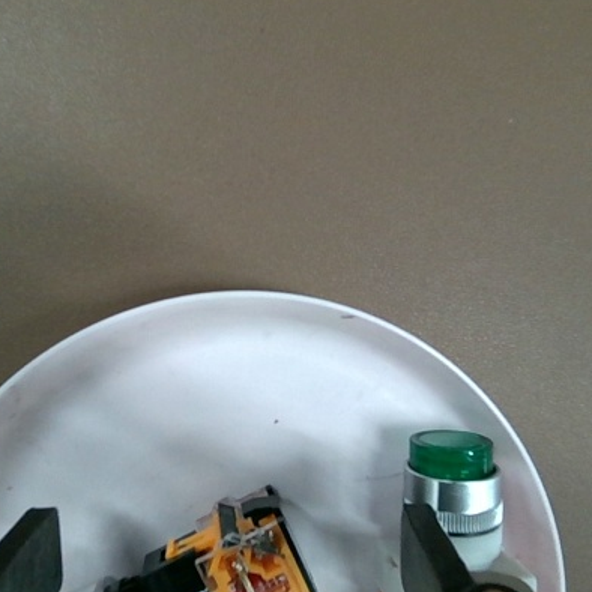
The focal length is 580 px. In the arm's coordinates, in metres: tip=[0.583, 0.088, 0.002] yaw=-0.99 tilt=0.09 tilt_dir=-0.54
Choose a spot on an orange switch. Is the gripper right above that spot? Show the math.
Orange switch: pixel (244, 586)
Where the gripper would land: (234, 519)
Error right in the picture ≈ 0.002 m
Error up in the picture ≈ -0.008 m
Picture right, in the arm's axes = (cos(yaw), sin(yaw)) = (cos(-0.99), sin(-0.99)) = (0.549, -0.836)
Picture up, in the arm's axes = (-sin(yaw), cos(yaw)) = (0.836, 0.549)
Move = error right × picture right + error up × picture up = 0.002 × (0.549, -0.836) + (-0.008) × (0.836, 0.549) = (-0.006, -0.006) m
Goal = tip + move = (0.583, 0.088) + (-0.006, -0.006) = (0.577, 0.082) m
Distance to move = √((-0.006)² + (-0.006)²) = 0.008 m
Lined up (within 0.02 m)? 0.008 < 0.02, so yes
